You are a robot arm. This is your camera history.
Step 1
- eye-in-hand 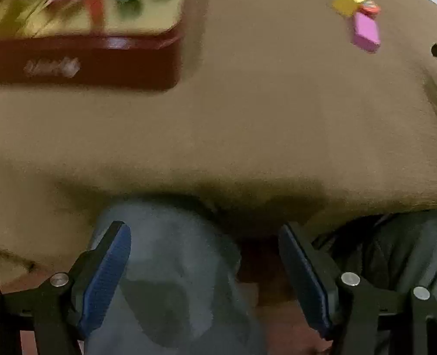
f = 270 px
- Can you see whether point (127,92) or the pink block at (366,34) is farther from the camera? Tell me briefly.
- The pink block at (366,34) lies farther out.
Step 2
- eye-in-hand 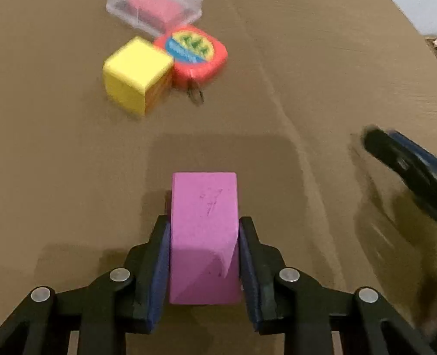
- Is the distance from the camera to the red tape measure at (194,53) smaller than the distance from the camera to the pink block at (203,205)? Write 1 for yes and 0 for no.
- 0
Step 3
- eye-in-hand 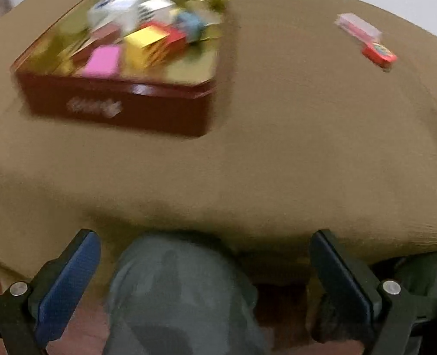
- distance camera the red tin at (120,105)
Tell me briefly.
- Somewhere near 0.174 m.
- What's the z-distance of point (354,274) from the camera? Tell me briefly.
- I'd say 0.078 m.
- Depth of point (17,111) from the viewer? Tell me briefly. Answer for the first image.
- Approximately 0.153 m.
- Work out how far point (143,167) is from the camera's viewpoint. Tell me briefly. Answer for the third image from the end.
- Roughly 0.155 m.
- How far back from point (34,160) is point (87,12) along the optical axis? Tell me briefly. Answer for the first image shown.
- 0.051 m behind.
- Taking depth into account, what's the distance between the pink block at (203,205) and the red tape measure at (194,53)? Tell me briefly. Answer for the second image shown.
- I'd say 0.106 m.
